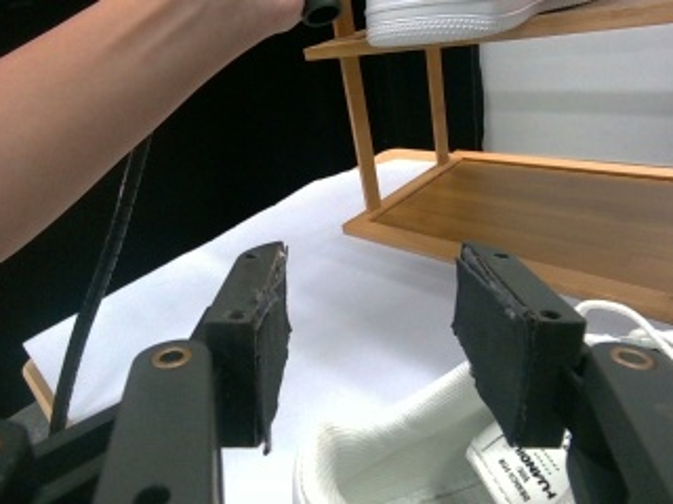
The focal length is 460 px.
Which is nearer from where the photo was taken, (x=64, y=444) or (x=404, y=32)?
(x=64, y=444)

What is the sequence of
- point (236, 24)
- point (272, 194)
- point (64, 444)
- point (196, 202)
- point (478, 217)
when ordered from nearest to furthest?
point (64, 444), point (236, 24), point (478, 217), point (196, 202), point (272, 194)

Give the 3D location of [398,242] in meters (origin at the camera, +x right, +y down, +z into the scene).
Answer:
(0.060, -0.009, 0.445)

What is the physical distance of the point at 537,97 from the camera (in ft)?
6.008

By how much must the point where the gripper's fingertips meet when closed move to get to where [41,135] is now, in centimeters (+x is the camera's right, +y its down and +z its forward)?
(-14.7, -6.1, 10.0)

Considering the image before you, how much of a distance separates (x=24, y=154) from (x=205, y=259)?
0.309 m

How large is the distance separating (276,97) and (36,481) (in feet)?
4.726

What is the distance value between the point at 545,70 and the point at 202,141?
133.7cm

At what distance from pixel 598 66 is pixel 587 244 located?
159.6cm

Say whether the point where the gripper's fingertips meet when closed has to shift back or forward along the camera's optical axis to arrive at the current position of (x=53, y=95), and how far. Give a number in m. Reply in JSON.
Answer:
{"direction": "forward", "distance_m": 0.100}

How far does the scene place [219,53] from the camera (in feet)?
0.813

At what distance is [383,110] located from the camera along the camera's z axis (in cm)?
167.9

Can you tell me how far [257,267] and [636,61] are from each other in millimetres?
1909

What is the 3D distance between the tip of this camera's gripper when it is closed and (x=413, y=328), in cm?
24.4

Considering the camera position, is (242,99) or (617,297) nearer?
(617,297)

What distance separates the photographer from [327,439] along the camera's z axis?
0.156 meters

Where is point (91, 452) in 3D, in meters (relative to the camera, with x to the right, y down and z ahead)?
(-0.035, 0.028, 0.064)

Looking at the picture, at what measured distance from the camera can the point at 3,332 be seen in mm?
1129

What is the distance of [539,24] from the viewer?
26.7cm

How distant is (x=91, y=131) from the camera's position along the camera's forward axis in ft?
0.734

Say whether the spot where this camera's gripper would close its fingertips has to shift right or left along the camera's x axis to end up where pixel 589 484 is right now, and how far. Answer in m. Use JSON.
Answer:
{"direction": "right", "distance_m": 0.029}

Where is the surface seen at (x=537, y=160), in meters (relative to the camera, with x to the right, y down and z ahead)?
(0.237, -0.108, 0.539)

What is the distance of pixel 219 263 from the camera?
0.502 metres

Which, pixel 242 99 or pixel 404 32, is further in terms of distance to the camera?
pixel 242 99

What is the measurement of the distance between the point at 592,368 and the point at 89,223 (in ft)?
4.314

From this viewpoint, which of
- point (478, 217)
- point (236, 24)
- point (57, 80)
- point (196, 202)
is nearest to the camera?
point (57, 80)

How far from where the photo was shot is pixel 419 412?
0.182 m
